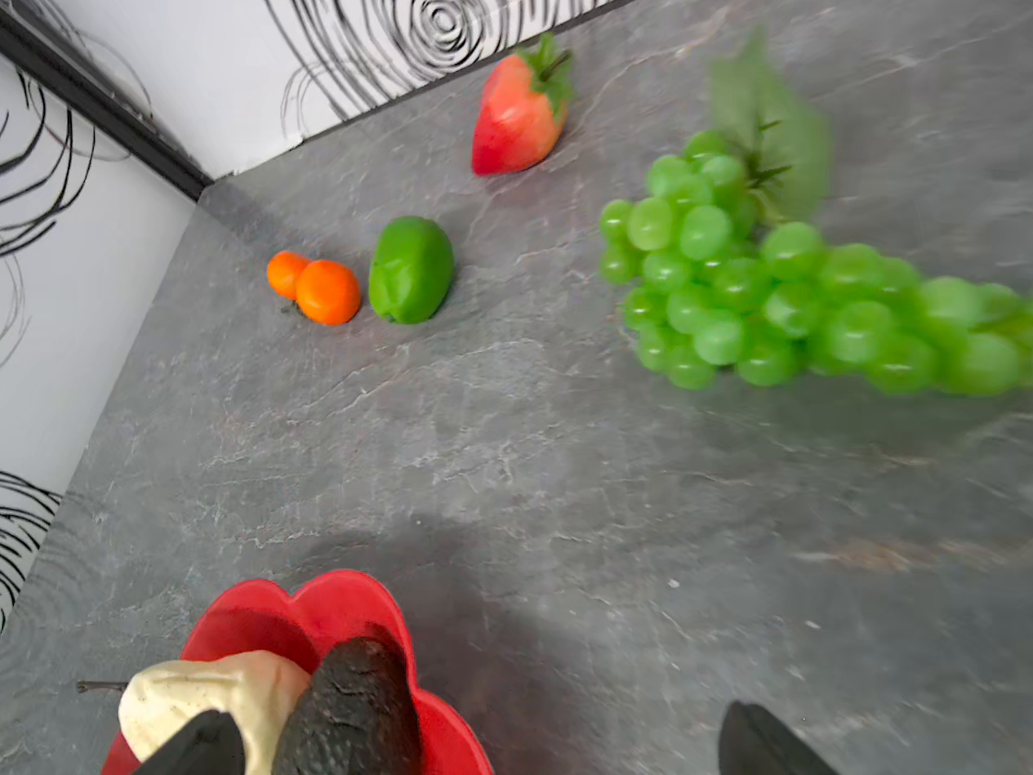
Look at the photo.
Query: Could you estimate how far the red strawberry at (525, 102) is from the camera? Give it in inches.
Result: Approximately 12.4in.
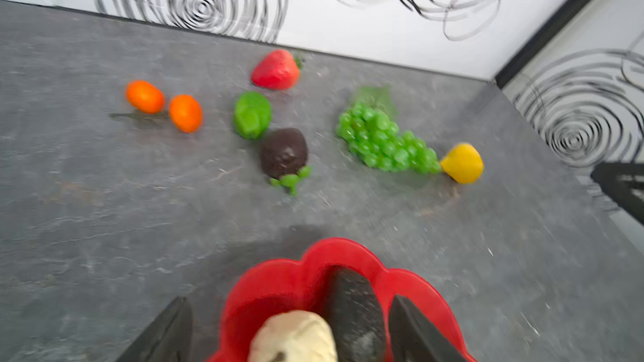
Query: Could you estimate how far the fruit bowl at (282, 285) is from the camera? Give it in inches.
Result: Approximately 10.0in.
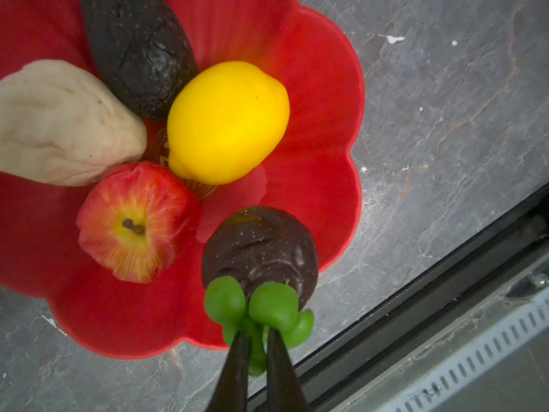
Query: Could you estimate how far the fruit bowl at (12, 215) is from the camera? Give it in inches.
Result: Approximately 5.8in.
